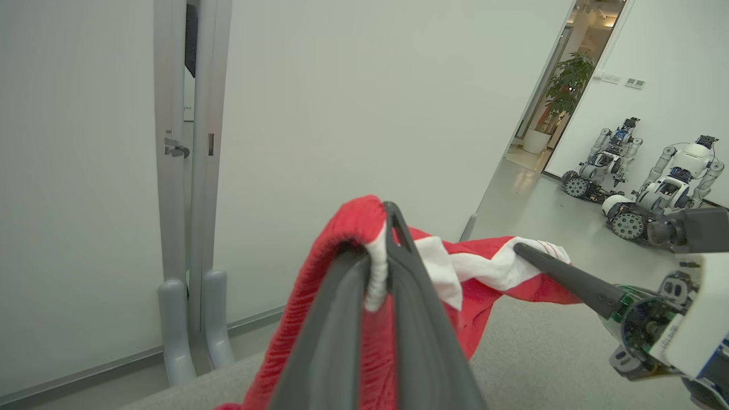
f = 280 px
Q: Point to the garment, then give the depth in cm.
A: (348, 233), 8 centimeters
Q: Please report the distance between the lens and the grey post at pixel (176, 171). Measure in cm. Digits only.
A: 39
